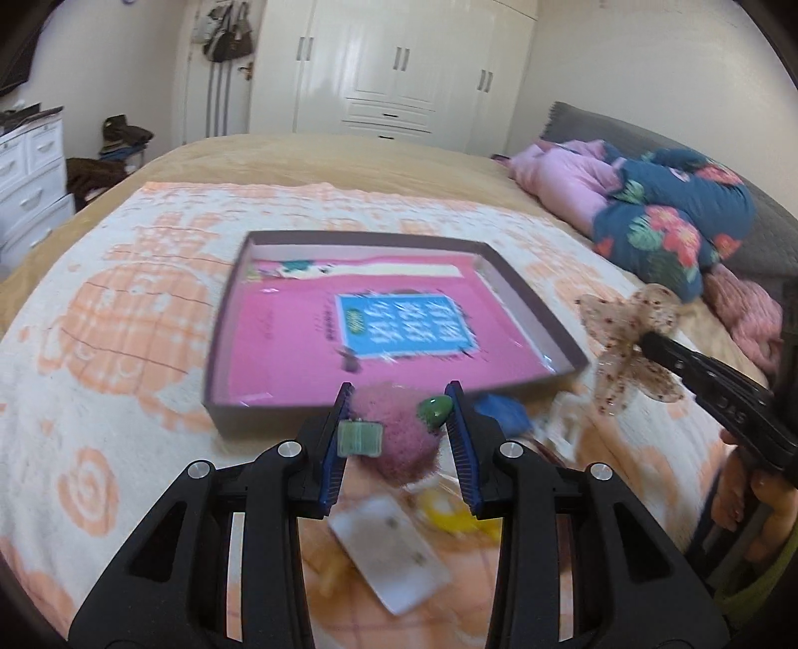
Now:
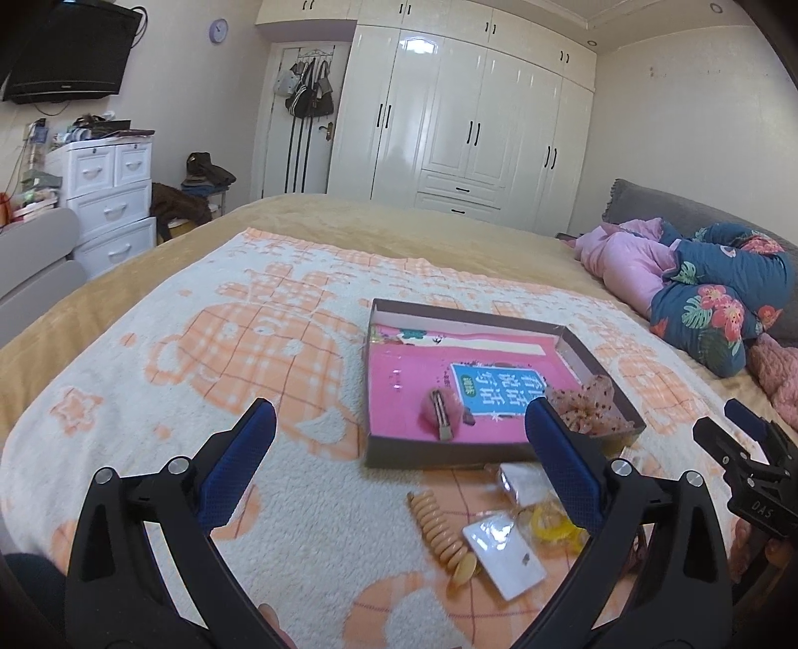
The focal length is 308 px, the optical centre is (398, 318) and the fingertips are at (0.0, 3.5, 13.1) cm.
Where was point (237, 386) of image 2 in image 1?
[107, 359]
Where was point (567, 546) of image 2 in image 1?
[480, 536]
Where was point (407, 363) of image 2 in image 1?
[284, 301]
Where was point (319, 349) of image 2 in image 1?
[187, 300]
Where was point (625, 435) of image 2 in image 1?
[559, 377]
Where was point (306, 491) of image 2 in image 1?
[157, 476]
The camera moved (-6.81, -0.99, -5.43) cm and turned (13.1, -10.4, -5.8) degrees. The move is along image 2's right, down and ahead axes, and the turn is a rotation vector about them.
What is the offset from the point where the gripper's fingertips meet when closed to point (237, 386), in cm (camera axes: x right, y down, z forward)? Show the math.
Match in image 1: (107, 359)
Lens distortion: too large to triangulate
Depth by eye ≈ 25.8 cm
Right of the camera ≈ -15.2 cm
Down from the camera ≈ 6.4 cm
From the fingertips = (right, down, depth) − fingertips = (-15.2, 6.4, 25.8) − (0.0, 3.5, 13.1) = (-15.2, 2.9, 12.7) cm
Between the fingers? no
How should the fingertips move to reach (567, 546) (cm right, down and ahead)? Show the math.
Match in image 1: (480, 536)
Lens distortion: too large to triangulate
Depth by eye ≈ 15.0 cm
Right of the camera ≈ 12.2 cm
Down from the camera ≈ 16.4 cm
From the fingertips = (right, down, depth) − fingertips = (12.2, 16.4, 15.0) − (0.0, 3.5, 13.1) = (12.2, 12.9, 1.9) cm
Between the fingers? no
